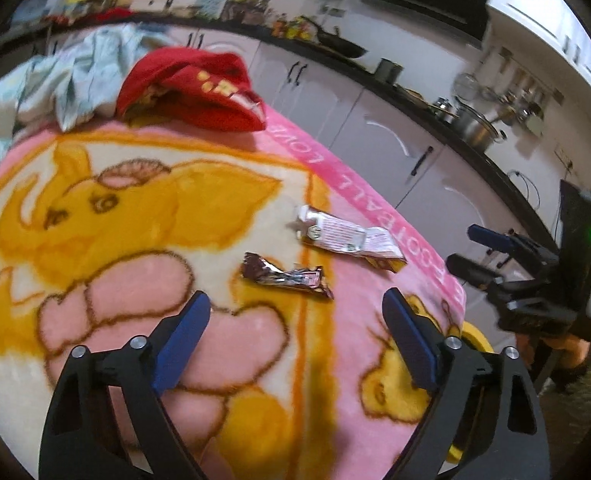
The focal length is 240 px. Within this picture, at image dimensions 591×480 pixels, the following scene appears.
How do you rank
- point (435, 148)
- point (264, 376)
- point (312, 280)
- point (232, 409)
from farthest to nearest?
point (435, 148)
point (312, 280)
point (264, 376)
point (232, 409)

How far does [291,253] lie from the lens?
0.225 meters

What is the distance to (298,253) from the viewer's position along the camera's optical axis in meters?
0.228

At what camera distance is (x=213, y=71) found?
10.26 inches

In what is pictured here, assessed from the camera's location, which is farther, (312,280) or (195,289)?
(312,280)

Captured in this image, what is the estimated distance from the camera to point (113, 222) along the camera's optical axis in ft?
0.517

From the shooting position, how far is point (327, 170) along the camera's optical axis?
0.375 metres

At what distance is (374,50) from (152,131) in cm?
154.3

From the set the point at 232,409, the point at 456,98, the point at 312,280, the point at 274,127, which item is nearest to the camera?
the point at 232,409

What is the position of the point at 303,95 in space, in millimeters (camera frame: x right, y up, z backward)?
(39, 703, -998)

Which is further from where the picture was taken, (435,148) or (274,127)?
(435,148)

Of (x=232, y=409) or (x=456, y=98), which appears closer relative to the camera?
(x=232, y=409)

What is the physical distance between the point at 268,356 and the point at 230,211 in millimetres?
139

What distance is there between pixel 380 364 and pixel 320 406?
7.0 cm

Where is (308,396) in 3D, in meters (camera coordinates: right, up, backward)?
(0.009, -0.110, -0.140)

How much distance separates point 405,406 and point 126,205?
0.310 m

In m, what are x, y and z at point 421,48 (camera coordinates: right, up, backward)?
(0.752, 1.122, -0.896)

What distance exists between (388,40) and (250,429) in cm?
176.4

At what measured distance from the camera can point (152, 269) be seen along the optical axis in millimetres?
153

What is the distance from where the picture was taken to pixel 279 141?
0.376 m

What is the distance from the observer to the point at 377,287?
0.242 meters

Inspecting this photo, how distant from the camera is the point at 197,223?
0.198 m

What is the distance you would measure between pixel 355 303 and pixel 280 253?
0.282 feet
